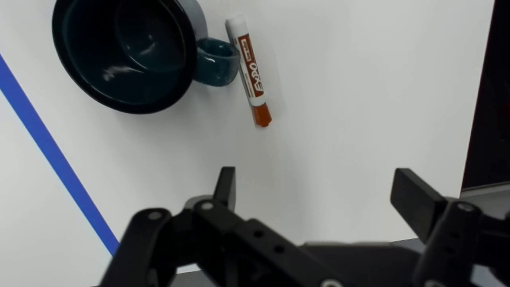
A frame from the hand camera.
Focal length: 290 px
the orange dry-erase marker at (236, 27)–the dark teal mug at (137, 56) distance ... 9.8cm
